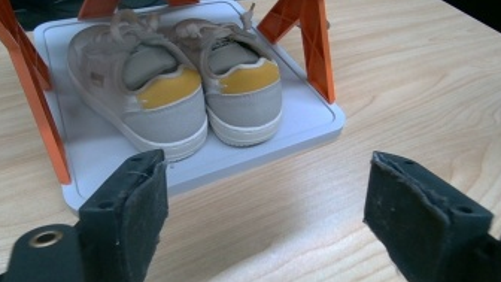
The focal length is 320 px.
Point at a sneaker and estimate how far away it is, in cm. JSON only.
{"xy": [136, 78], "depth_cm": 22.1}
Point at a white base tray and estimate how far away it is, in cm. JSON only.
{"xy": [97, 148], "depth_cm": 25.2}
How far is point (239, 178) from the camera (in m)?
0.257
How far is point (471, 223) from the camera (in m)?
0.066
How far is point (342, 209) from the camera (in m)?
0.245
